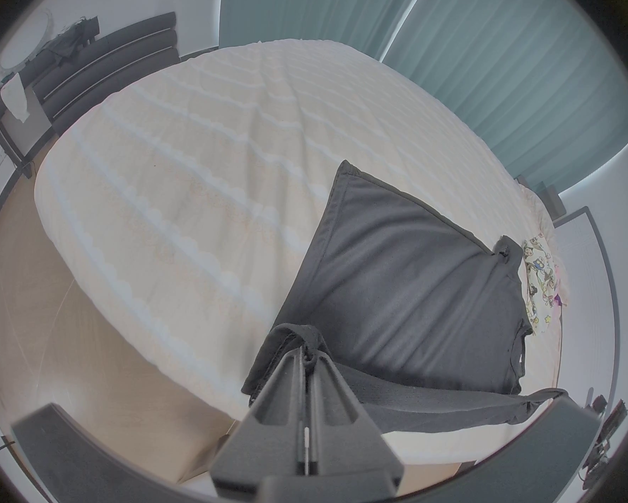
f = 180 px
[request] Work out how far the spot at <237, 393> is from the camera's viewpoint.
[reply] 5.1 inches
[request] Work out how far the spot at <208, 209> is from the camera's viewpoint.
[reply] 7.0 inches
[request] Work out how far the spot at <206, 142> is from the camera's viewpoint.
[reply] 8.2 inches
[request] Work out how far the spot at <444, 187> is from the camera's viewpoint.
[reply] 13.3 inches
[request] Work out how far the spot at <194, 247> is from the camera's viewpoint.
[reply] 6.3 inches
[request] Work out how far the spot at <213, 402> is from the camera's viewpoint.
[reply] 4.9 inches
